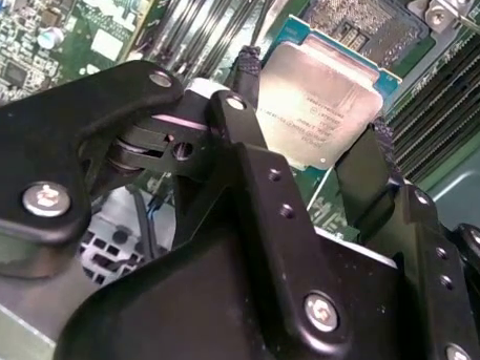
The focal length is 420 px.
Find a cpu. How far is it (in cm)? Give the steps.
Position in the image: (329, 115)
Endpoints: (261, 71), (361, 130)
Size in the image = sqrt((361 - 261)**2 + (130 - 71)**2) = 116 px
Physical size ~ 4.2 cm
Depth = focal length * physical size / size in the image = 420 * 4.2 / 116 = 15.2 cm
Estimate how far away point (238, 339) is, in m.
0.059
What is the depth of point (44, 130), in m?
0.072
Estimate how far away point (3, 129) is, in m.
0.068
